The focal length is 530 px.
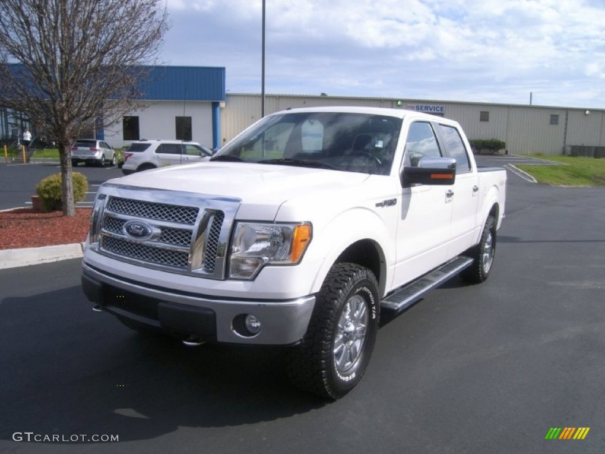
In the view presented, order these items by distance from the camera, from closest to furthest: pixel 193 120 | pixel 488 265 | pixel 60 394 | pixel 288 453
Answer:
pixel 288 453 < pixel 60 394 < pixel 488 265 < pixel 193 120

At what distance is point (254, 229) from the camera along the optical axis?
120 inches

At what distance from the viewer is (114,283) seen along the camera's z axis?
342cm

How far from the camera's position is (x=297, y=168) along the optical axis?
414cm

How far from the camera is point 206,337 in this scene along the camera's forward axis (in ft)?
10.1

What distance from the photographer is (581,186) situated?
25.3 m

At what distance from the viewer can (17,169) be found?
25445mm

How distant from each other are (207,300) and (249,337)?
32 centimetres

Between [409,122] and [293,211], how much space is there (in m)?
2.12

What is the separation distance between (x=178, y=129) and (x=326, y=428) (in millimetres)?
37038

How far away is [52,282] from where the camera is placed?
6225mm

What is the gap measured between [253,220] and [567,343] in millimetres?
3423

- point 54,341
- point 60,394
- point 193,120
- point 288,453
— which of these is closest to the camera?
point 288,453

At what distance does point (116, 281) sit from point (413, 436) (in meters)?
2.08

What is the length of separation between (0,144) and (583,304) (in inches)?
1645

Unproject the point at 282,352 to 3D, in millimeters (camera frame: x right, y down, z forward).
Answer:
(-125, 798, 3377)

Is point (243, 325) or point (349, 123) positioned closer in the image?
point (243, 325)

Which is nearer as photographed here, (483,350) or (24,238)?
(483,350)

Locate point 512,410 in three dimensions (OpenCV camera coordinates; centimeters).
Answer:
(140, 123, 356)

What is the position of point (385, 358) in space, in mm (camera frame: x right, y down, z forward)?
(685, 1078, 4379)

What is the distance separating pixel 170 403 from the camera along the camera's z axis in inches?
137

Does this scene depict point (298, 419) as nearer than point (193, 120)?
Yes

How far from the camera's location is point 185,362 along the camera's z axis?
13.6 ft
